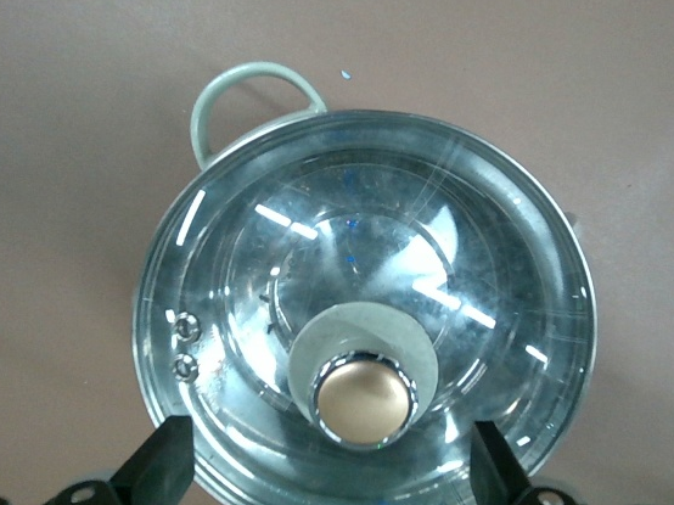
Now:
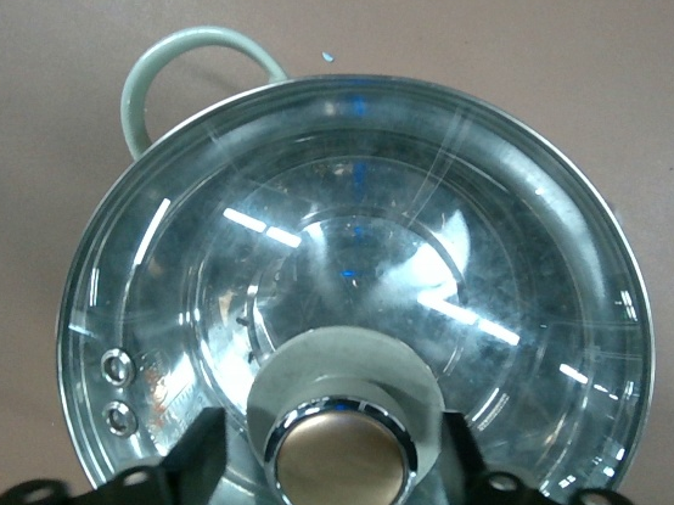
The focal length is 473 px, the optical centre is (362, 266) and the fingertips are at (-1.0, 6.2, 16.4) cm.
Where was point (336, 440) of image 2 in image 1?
[362, 382]
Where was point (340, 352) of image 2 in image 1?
[362, 320]
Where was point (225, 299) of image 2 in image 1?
[250, 279]
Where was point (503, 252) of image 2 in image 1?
[486, 251]
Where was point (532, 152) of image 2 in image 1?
[512, 176]
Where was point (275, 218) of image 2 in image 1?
[296, 214]
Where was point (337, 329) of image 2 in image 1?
[361, 303]
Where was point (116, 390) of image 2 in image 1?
[182, 345]
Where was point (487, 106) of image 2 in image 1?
[479, 139]
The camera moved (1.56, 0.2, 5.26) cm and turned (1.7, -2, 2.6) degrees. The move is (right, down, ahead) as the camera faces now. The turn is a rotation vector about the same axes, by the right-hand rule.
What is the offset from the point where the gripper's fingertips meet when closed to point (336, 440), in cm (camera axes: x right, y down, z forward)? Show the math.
In image 1: (362, 382)
Lens distortion: small
Without the rotation = (362, 382) rotated by (-1.7, 2, -2.6) degrees = (384, 397)
Disparity in x = 384 − 336 = 48 px
Pixels from centre = 384 − 362 = 22 px
Depth = (focal length × move right − pixels from centre × move ahead) / disparity = (473 × 1.56 − 22 × 5.26) / 48 = (737.88 − 115.72) / 48 = 622.16 / 48 = 13.0 cm
Right of the camera = (x − centre x) × depth / focal length = (336 − 362) × 13.0 / 473 = -0.7 cm
Down from the camera = (y − centre y) × depth / focal length = (440 − 266) × 13.0 / 473 = 4.8 cm
Offset = (right, down, depth) − fingertips = (-0.7, 4.8, 13.0) − (-1.0, 6.2, 16.4) = (0.3, -1.4, -3.4) cm
Between the fingers? maybe
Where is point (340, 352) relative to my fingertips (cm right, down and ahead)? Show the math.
In image 1: (362, 320)
Lens distortion: small
Without the rotation = (362, 320) rotated by (-1.7, 2, -2.6) degrees = (381, 334)
Disparity in x = 381 − 340 = 41 px
Pixels from centre = 381 − 362 = 19 px
Depth = (focal length × move right − pixels from centre × move ahead) / disparity = (473 × 1.56 − 19 × 5.26) / 41 = (737.88 − 99.94) / 41 = 637.94 / 41 = 15.6 cm
Right of the camera = (x − centre x) × depth / focal length = (340 − 362) × 15.6 / 473 = -0.7 cm
Down from the camera = (y − centre y) × depth / focal length = (352 − 266) × 15.6 / 473 = 2.8 cm
Offset = (right, down, depth) − fingertips = (-0.7, 2.8, 15.6) − (-1.0, 6.2, 16.4) = (0.3, -3.4, -0.8) cm
Between the fingers? no
